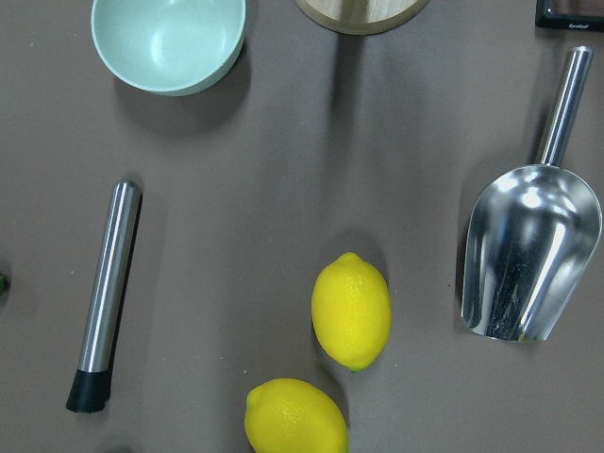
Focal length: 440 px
**As seen in the photo, which lies farther from the camera: the spot at pixel (349, 125) or the spot at pixel (524, 199)?**
spot at pixel (349, 125)

**How far is the spot at pixel (414, 396) from where the picture was taken in mm?**
378

**Tell me the distance from the camera to the spot at pixel (398, 311). Measure in mm.**
385

**distance camera the spot at pixel (251, 272)
Measure in mm.**
400

